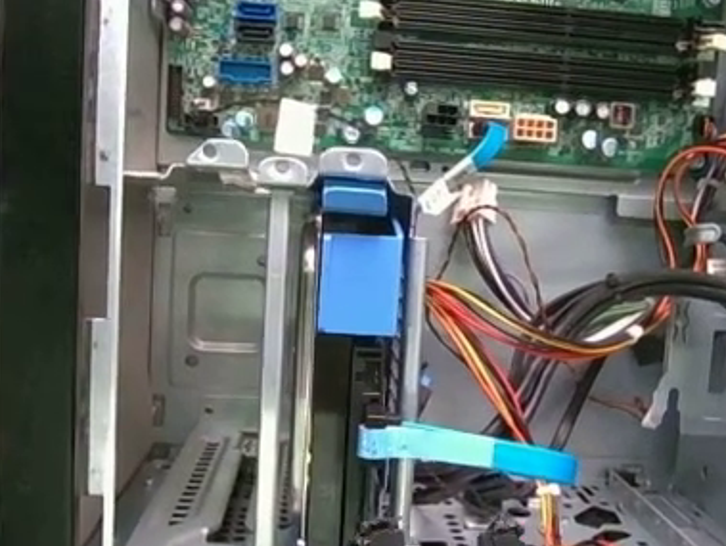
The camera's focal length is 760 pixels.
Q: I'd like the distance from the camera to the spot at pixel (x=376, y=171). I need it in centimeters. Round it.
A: About 19cm
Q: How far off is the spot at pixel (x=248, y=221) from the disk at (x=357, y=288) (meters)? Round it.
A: About 0.16m
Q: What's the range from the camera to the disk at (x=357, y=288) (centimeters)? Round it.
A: About 20cm
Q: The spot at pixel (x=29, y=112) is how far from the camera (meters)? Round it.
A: About 0.17m
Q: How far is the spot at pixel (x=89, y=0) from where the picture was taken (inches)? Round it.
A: About 7in
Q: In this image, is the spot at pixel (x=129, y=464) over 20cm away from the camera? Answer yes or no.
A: Yes
